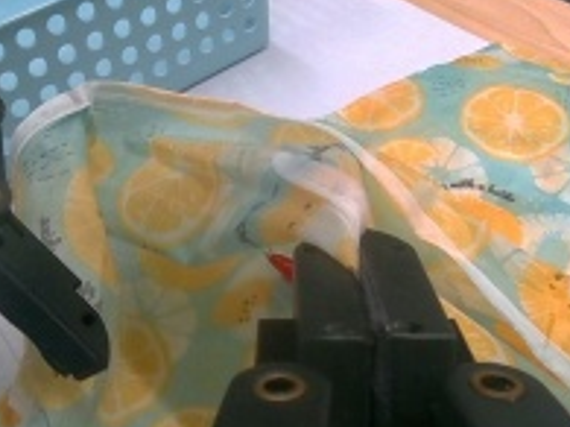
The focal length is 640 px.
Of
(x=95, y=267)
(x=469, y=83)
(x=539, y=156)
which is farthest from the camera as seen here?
(x=469, y=83)

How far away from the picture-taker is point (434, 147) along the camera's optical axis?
309mm

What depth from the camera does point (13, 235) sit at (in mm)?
146

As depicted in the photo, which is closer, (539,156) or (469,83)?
(539,156)

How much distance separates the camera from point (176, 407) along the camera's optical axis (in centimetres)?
21.9

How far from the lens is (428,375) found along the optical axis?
3.06 inches

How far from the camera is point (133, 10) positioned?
0.30m

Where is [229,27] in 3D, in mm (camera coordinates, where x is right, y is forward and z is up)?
(-30, 353, 101)

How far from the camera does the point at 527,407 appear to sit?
0.224 ft

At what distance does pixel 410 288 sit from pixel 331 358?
18 millimetres

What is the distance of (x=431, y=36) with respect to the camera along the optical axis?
381 millimetres

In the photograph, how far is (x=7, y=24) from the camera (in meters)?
0.27

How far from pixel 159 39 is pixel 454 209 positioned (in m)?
0.17

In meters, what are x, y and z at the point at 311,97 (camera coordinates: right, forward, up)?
(0.014, 0.350, 0.062)

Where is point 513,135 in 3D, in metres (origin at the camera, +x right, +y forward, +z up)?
(0.112, 0.312, 0.038)

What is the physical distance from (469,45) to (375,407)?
1.081 feet

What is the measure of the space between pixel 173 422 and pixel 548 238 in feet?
0.56

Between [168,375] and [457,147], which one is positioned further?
[457,147]

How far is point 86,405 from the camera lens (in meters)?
0.21

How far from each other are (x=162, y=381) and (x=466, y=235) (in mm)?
138

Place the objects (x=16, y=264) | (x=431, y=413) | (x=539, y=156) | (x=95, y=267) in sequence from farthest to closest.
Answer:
(x=539, y=156), (x=95, y=267), (x=16, y=264), (x=431, y=413)

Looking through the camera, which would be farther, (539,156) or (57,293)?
(539,156)

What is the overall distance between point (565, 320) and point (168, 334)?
0.15 metres
